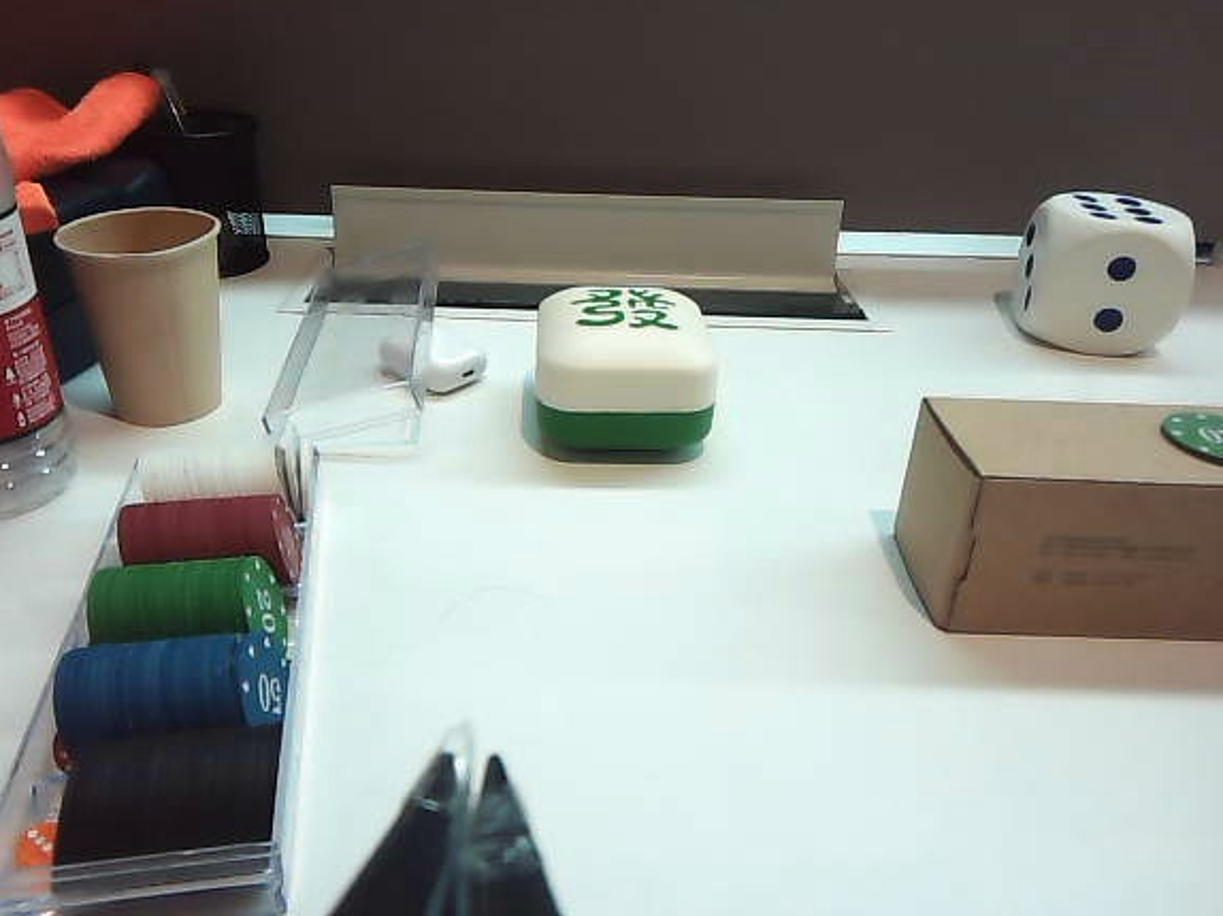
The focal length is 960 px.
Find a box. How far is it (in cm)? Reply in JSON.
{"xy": [1049, 516], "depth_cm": 34.1}
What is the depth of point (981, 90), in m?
0.700
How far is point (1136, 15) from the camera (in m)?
0.673
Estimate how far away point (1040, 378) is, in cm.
56.7
